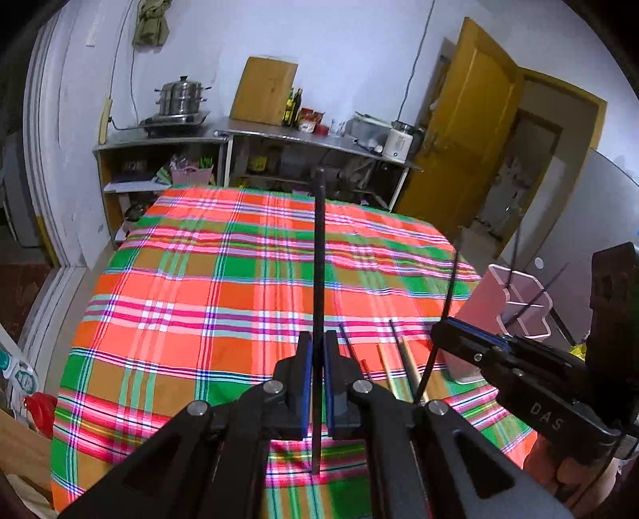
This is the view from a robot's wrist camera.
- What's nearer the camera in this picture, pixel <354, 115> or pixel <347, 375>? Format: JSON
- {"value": "pixel <347, 375>"}
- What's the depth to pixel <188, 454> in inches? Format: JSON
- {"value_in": 1.8}
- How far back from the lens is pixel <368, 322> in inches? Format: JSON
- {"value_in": 12.6}
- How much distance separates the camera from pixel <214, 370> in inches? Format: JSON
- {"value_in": 8.6}
